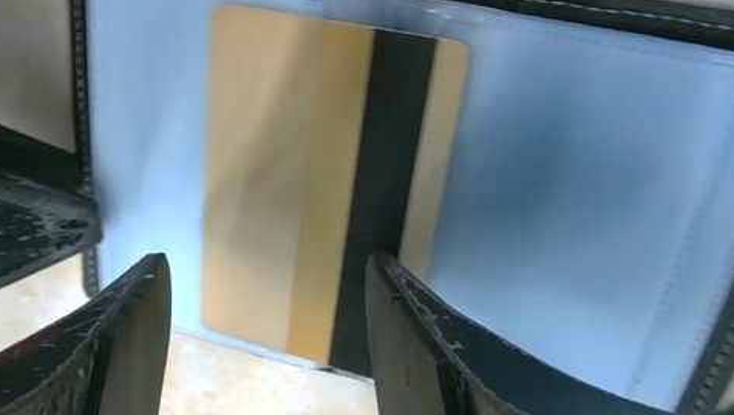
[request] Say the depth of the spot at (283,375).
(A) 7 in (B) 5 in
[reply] A
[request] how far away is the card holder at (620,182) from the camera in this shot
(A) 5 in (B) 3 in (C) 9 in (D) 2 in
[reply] A
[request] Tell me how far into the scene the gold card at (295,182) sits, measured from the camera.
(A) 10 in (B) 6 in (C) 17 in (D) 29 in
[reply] B
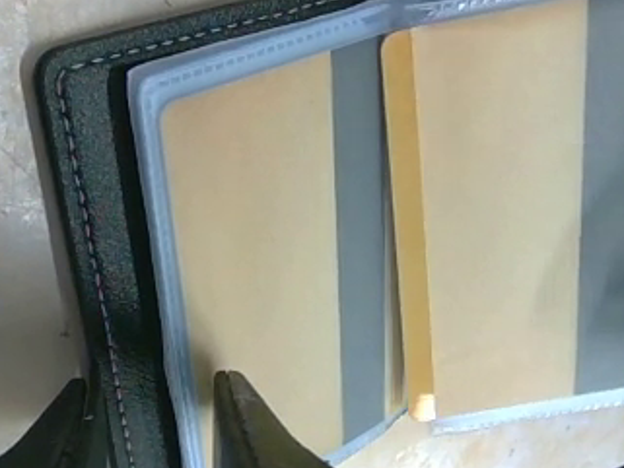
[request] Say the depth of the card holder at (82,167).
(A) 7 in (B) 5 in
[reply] B
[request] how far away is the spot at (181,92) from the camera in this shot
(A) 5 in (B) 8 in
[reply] A
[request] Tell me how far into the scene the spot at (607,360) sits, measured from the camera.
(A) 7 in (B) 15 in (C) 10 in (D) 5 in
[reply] A
